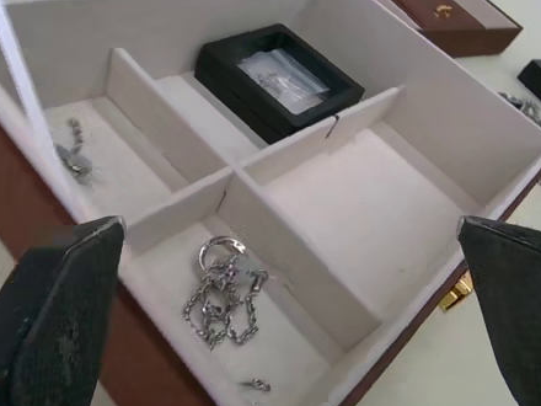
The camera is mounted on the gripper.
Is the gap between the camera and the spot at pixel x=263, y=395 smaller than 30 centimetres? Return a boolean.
true
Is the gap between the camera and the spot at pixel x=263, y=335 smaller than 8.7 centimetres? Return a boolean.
false
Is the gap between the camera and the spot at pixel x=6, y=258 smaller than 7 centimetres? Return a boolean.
false
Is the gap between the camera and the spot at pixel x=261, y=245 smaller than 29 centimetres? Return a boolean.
true
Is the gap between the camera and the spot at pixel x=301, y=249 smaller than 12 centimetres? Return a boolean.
false
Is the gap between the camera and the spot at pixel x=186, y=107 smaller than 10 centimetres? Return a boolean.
false
